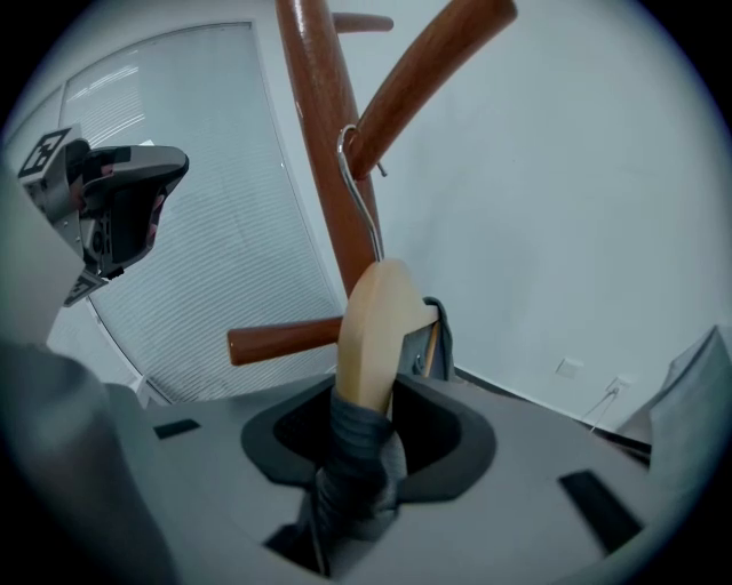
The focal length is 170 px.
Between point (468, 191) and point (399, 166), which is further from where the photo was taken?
point (399, 166)

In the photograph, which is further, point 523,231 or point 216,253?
point 216,253

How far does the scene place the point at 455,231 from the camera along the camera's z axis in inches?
21.95

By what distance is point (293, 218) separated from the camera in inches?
27.42

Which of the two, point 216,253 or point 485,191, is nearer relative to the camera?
point 485,191

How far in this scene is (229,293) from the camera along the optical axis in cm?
58.2

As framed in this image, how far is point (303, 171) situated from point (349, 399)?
0.861m

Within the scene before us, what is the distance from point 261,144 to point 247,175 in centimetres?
15.0

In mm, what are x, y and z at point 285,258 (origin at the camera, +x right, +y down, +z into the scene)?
(-366, -141, 715)

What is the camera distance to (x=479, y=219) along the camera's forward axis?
47.6 cm

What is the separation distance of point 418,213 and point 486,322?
53.4cm

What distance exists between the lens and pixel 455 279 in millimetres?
653

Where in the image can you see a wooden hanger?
(372, 326)

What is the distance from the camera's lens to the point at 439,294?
762mm

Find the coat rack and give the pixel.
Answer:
(320, 126)

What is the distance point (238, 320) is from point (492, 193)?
102.4cm

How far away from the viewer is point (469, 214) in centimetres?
49.1

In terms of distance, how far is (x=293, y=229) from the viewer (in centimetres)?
70.8

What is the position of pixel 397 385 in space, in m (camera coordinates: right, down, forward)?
(0.016, 0.053, 0.089)
